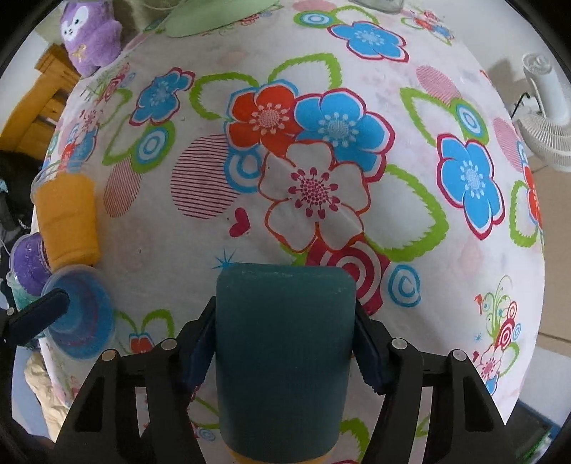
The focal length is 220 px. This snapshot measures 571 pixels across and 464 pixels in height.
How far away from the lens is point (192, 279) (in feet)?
0.45

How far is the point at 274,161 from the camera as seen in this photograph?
5.37 inches

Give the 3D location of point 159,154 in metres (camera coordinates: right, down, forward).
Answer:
(-0.102, -0.074, 0.149)

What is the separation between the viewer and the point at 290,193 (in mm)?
133

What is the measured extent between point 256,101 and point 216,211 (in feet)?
0.30

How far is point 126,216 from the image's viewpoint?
148mm

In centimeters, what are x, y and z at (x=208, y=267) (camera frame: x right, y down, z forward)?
(-4.9, 1.5, 13.6)

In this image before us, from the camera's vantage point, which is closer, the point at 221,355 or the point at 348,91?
the point at 221,355

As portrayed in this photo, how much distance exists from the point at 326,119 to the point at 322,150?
27 mm

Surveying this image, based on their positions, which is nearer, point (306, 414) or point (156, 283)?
point (306, 414)

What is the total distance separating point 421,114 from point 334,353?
180 millimetres

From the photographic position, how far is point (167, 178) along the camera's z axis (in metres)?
0.14

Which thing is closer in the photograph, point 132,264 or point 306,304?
point 306,304

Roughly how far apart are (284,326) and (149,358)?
5.5 cm

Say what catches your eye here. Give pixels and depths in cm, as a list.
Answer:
- teal cup [284,357]: 8.2 cm

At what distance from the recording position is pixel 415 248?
122 mm

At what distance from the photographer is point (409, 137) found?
12.8cm

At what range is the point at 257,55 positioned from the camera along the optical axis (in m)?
0.15
